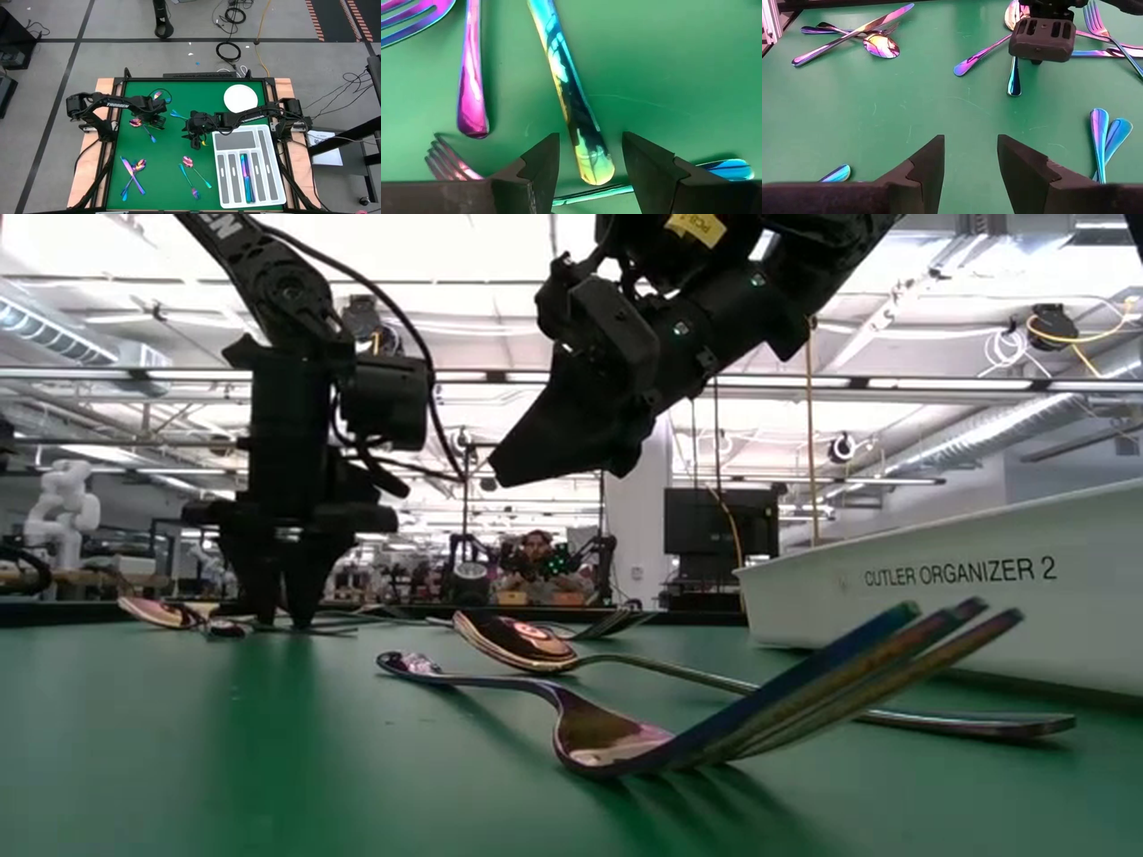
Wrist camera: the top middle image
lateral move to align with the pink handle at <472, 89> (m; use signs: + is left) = 0.066
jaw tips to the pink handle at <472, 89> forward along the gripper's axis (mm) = 8
